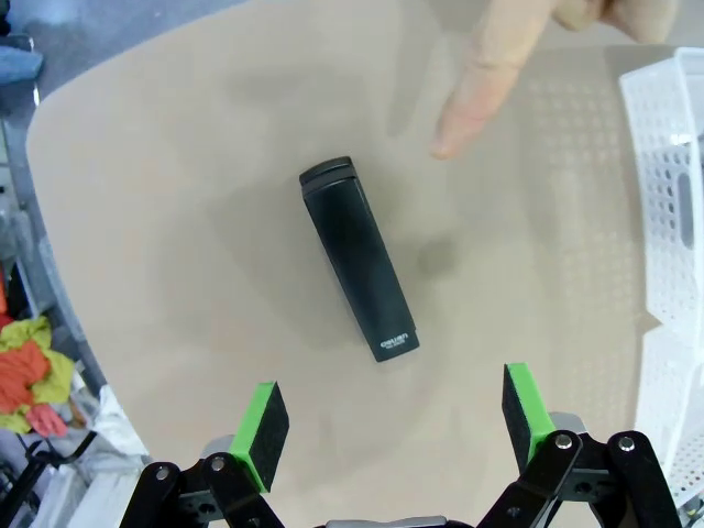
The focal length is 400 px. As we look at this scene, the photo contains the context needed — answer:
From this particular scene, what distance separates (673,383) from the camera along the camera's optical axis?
0.236 meters

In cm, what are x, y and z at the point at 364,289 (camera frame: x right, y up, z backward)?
(0.6, -1.0, -20.4)

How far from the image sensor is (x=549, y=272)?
0.856 ft

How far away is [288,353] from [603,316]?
24.4 cm

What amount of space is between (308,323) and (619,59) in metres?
0.300

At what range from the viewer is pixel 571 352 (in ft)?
0.922

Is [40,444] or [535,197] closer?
[535,197]

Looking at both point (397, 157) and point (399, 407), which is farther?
point (399, 407)

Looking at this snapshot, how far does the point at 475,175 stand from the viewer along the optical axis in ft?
0.786

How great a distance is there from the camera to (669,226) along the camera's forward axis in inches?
8.59

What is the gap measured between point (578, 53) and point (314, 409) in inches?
12.59

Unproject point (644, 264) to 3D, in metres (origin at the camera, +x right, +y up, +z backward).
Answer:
(0.236, 0.005, -0.265)

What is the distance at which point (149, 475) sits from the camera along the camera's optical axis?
0.089m

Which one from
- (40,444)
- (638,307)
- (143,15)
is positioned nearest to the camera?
(638,307)

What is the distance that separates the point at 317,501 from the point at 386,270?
0.233 m

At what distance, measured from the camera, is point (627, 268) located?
10.42 inches

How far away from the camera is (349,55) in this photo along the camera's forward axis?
0.215m

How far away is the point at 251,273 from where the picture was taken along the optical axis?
0.814 ft

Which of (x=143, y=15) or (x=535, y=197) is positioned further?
(x=143, y=15)

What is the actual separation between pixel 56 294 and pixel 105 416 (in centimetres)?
48.0

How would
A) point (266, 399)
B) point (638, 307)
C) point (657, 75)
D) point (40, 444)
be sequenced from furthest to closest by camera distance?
point (40, 444)
point (638, 307)
point (657, 75)
point (266, 399)

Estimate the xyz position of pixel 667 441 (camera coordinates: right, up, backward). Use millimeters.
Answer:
(268, -147, -242)

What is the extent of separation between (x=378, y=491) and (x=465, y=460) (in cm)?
7.9
